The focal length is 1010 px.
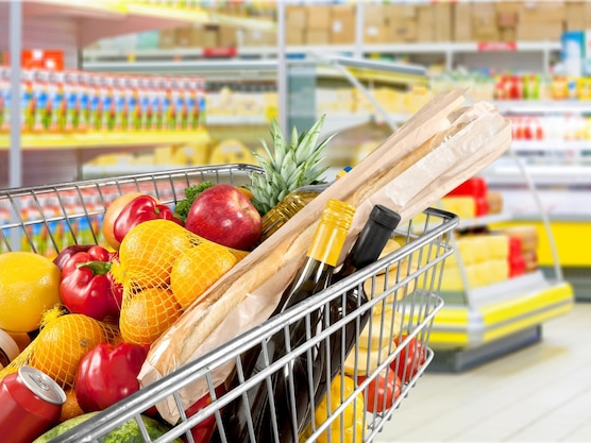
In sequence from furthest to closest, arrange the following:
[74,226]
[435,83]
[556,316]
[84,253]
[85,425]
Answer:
1. [435,83]
2. [556,316]
3. [74,226]
4. [84,253]
5. [85,425]

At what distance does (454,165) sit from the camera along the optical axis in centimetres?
126

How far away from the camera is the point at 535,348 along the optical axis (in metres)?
5.53

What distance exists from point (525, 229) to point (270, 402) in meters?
5.02

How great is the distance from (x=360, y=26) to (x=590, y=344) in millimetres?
2429

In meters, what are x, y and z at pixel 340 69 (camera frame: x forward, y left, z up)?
(4.83, -0.22, 0.72)

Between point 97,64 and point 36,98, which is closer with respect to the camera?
point 36,98

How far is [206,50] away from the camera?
789 cm

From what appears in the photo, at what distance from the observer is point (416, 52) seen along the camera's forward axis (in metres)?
9.00

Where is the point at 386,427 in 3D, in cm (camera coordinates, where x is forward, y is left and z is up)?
(390, -35, -79)

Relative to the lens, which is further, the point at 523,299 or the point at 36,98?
the point at 523,299

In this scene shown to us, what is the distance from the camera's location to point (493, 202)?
5.66 m

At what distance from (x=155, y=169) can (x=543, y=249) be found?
9.90ft

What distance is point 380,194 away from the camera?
1220mm

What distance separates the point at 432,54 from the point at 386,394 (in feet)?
27.0

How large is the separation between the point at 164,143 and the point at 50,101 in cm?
125

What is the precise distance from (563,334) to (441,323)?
4.76 feet

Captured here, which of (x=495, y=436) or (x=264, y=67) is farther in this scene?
(x=264, y=67)

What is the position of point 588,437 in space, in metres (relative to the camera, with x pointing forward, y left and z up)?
(3.80, -1.10, -0.81)

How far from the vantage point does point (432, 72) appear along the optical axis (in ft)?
25.3

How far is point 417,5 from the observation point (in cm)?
855

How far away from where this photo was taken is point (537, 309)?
5.48 m

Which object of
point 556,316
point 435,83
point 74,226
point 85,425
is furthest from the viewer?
point 435,83
